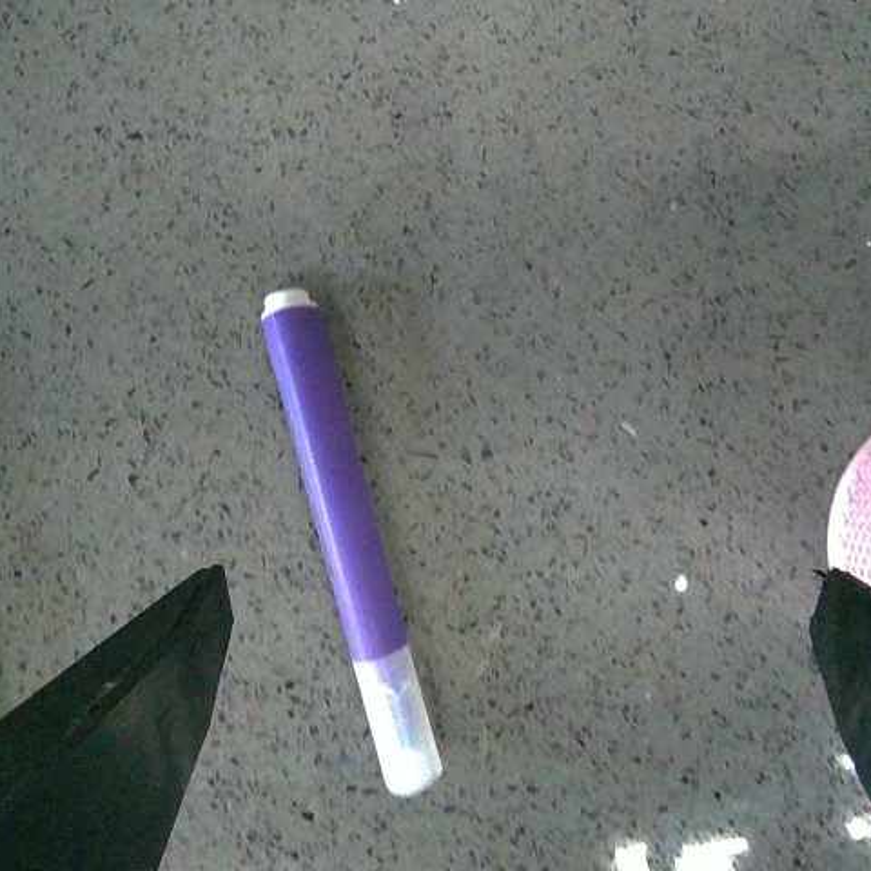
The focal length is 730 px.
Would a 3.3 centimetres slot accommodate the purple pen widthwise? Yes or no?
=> yes
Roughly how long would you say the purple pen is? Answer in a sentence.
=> I'd put the purple pen at 13.4 centimetres.
